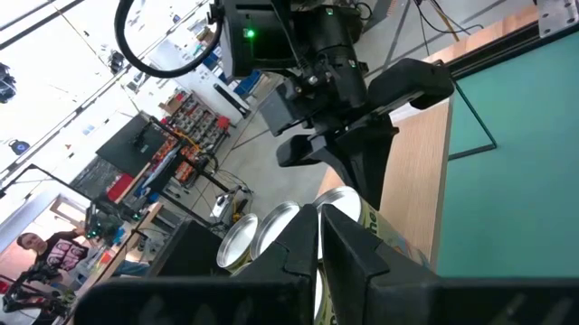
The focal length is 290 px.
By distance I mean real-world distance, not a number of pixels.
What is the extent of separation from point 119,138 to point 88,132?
60.25 inches

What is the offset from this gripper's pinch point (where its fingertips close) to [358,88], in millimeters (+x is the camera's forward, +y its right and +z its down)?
(141, 47, -84)

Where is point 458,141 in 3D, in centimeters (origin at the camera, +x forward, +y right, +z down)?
(51.1, 29.1, -4.2)

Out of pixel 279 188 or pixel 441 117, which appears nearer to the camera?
pixel 441 117

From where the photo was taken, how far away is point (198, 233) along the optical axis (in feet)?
7.928

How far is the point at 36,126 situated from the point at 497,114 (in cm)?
470.3

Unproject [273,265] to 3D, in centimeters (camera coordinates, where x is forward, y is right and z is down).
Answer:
(6.1, -0.4, 2.1)

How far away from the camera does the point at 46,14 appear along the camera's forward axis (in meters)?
2.388

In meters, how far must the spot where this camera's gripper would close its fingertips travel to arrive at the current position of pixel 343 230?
0.029

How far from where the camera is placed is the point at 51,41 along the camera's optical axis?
11.766 ft

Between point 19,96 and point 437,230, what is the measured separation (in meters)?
4.730

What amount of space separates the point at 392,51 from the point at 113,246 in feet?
11.501

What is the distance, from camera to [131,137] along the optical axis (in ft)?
9.725

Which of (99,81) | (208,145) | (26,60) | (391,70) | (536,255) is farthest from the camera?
(208,145)

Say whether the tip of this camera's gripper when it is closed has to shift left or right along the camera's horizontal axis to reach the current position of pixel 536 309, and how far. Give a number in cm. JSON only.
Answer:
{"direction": "right", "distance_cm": 2.0}

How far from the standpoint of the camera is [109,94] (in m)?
4.193

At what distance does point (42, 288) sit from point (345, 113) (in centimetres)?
359.4

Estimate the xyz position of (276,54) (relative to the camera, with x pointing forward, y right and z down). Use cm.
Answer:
(26.7, -1.4, -10.1)

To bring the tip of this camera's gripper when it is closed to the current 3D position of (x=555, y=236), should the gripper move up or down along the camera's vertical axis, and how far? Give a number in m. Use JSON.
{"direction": "down", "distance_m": 0.060}

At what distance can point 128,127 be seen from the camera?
2976 millimetres

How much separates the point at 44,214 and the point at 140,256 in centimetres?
167.9

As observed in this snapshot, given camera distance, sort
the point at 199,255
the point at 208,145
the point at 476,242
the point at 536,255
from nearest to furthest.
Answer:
the point at 536,255 < the point at 476,242 < the point at 199,255 < the point at 208,145

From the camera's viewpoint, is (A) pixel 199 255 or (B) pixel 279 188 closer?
(A) pixel 199 255

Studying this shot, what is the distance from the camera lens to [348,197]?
0.230m

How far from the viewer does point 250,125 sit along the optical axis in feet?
18.197

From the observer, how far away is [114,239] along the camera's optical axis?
9.554ft
